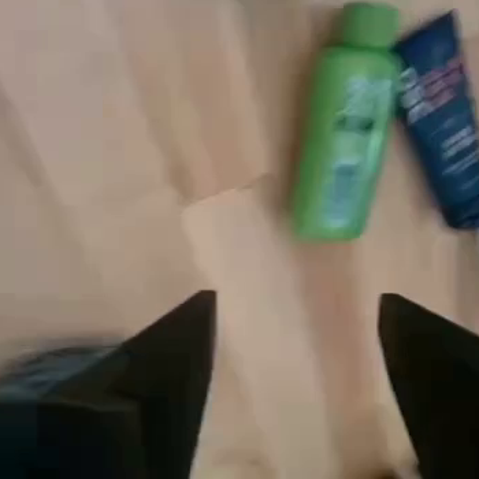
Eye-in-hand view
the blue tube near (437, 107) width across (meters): 0.034
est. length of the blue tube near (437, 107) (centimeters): 10.0
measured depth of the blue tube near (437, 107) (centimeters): 20.4
